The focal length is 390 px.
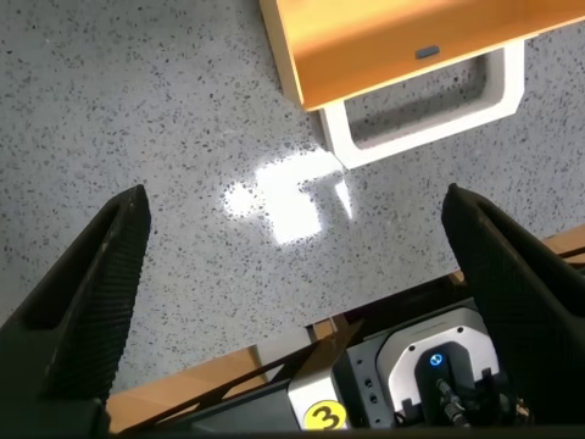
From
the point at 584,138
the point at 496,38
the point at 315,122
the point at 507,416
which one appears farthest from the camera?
the point at 507,416

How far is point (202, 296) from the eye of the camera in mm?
342

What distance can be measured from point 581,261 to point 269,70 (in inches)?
16.96

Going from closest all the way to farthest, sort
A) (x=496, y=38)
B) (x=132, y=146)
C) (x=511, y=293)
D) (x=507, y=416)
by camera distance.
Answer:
(x=511, y=293)
(x=496, y=38)
(x=132, y=146)
(x=507, y=416)

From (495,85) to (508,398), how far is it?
397 mm

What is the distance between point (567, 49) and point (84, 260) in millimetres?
389

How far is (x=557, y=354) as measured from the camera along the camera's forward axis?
77 mm

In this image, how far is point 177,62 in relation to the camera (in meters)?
0.27

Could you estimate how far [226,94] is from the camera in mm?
284

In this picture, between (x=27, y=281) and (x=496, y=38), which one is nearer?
(x=496, y=38)

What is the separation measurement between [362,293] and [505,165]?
169 millimetres

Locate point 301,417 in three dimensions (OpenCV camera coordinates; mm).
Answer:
(10, 221, 440)

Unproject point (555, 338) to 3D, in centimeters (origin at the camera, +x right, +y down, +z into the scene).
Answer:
(4.9, 2.2, 7.7)

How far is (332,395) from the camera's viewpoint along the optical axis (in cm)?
44.0

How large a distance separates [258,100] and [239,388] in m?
0.31

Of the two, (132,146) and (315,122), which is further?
(315,122)

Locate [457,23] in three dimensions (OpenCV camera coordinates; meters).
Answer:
(0.117, -0.139, 0.286)

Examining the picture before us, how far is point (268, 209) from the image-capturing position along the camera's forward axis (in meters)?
0.32

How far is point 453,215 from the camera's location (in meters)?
0.12

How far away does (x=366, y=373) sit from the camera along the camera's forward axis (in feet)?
1.56

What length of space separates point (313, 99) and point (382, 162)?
110 mm

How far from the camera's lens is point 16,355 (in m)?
0.07

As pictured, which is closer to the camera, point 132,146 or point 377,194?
point 132,146
